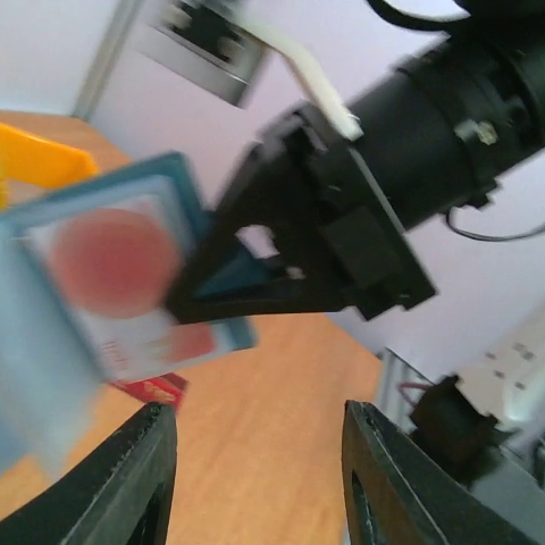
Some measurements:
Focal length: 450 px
Q1. How broad is the red tint at (112, 260) (cm)? Number only.
A1. 4.9

